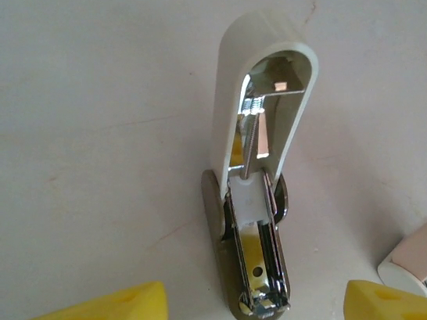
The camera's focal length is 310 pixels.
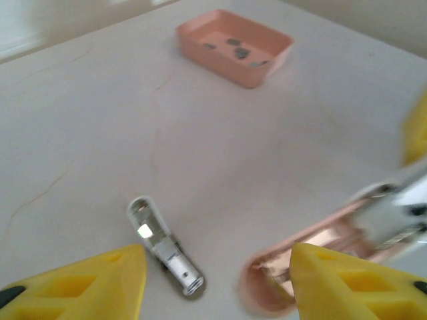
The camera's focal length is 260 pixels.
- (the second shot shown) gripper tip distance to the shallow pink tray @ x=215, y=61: 39.7 cm
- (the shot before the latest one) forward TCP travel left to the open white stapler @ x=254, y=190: 3.1 cm
